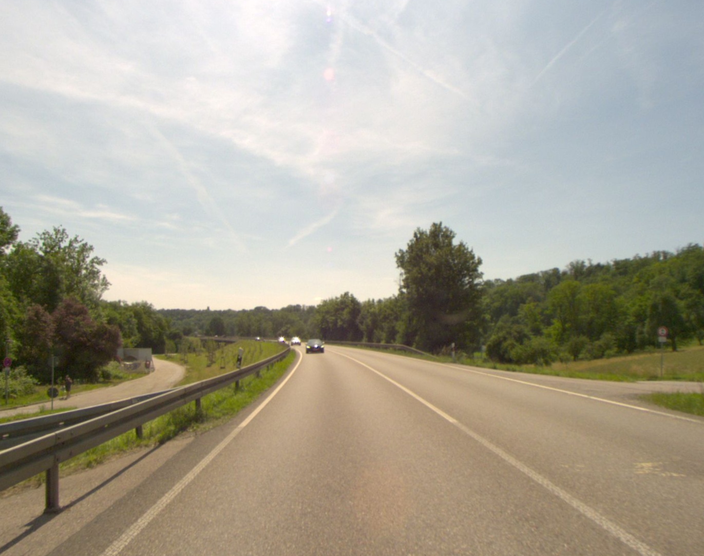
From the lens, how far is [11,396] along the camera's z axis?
3152cm

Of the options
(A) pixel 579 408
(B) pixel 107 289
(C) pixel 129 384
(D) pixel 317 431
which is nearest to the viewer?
(D) pixel 317 431

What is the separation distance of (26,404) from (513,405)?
31514mm

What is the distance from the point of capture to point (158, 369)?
228ft

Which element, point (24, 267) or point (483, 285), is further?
point (24, 267)

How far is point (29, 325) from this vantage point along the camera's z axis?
1733 inches

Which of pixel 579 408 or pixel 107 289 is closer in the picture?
pixel 579 408

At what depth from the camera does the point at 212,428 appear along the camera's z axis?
8751mm

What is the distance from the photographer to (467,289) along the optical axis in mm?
37819

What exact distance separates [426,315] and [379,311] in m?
29.0

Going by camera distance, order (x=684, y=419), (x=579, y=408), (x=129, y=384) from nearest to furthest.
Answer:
(x=684, y=419) → (x=579, y=408) → (x=129, y=384)

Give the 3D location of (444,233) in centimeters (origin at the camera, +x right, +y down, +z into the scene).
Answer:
(765, -341, 3941)

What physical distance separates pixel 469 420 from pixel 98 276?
7424cm

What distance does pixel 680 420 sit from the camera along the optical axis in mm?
8365

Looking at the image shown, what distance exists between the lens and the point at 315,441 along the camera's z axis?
282 inches

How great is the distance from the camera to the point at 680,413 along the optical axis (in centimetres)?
883

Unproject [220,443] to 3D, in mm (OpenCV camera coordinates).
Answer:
(-2157, 2717, 7332)

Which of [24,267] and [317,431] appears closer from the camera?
[317,431]

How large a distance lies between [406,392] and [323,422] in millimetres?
4656

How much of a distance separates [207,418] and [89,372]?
48053 millimetres

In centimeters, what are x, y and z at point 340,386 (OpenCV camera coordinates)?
(-35, 362, 1520)

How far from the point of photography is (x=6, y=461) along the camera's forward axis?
521 cm

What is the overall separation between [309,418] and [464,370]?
12.6m
